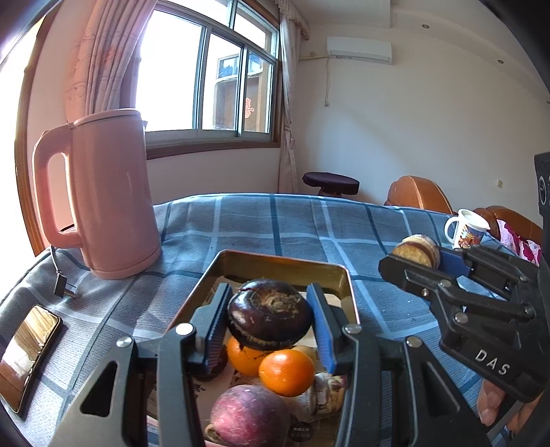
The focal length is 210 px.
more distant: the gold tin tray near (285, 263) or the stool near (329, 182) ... the stool
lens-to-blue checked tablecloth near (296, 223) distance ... 374 mm
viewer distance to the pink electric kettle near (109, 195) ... 212 mm
